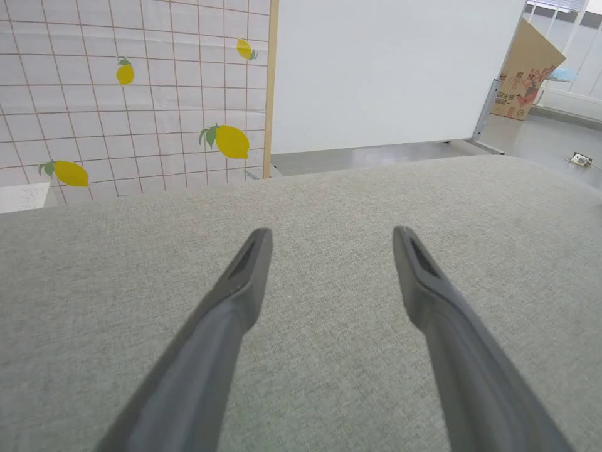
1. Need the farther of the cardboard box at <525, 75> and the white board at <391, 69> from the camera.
My answer is the cardboard box.
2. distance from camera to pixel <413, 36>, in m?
0.980 metres, roughly.
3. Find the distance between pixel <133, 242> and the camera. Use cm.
That's 19.5 centimetres.
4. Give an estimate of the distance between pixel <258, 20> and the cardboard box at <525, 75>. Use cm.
My estimate is 236.3 centimetres.
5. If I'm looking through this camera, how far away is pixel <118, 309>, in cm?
15.1 centimetres from the camera.
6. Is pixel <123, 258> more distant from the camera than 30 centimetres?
No.
